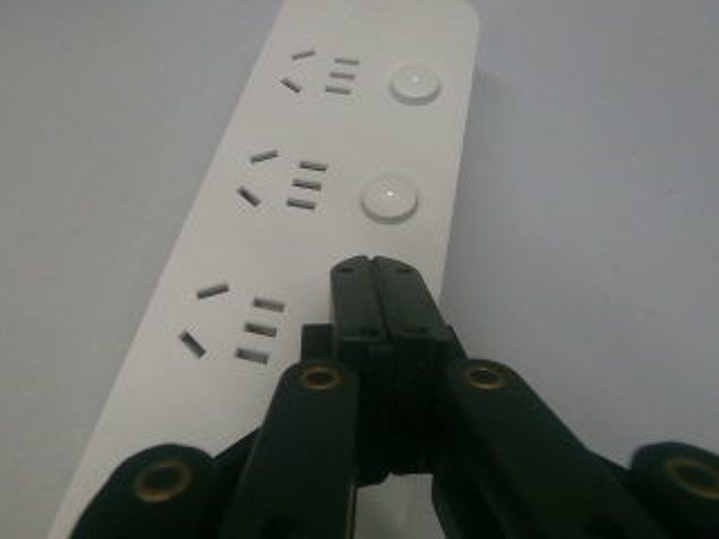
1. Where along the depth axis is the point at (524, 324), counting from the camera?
The camera sees the point at (524, 324) at a depth of 0.147 meters.
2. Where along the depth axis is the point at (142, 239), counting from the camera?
The camera sees the point at (142, 239) at a depth of 0.157 meters.
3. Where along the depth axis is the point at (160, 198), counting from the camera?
The camera sees the point at (160, 198) at a depth of 0.165 meters.
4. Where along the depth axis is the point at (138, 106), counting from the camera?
The camera sees the point at (138, 106) at a depth of 0.186 meters.
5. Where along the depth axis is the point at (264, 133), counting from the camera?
The camera sees the point at (264, 133) at a depth of 0.140 meters.
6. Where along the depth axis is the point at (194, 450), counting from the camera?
The camera sees the point at (194, 450) at a depth of 0.060 meters.
